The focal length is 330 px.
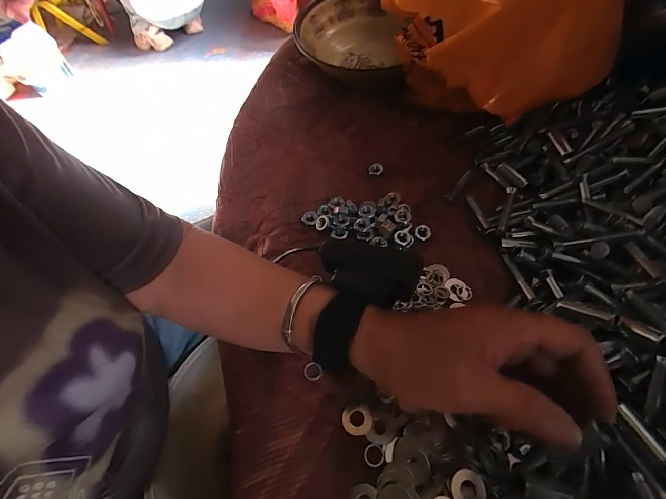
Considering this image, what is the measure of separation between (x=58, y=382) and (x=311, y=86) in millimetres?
405

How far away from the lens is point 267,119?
41.4cm

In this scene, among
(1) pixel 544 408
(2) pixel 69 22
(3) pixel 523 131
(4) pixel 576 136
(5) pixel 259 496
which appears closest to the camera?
(1) pixel 544 408

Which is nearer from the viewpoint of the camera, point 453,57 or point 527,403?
point 527,403

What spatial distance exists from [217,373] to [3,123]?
15.38 inches

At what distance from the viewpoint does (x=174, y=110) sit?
5.859 ft

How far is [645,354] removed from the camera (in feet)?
0.69

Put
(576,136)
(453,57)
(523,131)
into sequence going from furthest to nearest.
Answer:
1. (523,131)
2. (576,136)
3. (453,57)

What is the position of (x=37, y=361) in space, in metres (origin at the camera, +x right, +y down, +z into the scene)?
(-0.169, 0.064, 0.186)

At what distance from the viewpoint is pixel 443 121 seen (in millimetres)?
392

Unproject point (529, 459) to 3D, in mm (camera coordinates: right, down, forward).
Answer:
(129, 138, 214)

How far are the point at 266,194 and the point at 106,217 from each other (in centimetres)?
17.4

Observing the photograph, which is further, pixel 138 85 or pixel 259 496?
pixel 138 85

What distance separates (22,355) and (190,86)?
1834 mm

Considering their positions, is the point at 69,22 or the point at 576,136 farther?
the point at 69,22

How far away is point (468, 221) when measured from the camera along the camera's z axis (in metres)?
0.32

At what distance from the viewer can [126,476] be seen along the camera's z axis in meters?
0.28

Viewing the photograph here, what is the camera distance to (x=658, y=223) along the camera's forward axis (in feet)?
0.79

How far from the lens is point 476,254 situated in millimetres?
307

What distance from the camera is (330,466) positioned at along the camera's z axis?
8.60 inches

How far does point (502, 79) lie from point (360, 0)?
0.29 m

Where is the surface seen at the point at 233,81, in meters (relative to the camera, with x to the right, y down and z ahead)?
(-0.493, -0.835, 1.619)

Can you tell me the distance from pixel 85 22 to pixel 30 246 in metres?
2.27
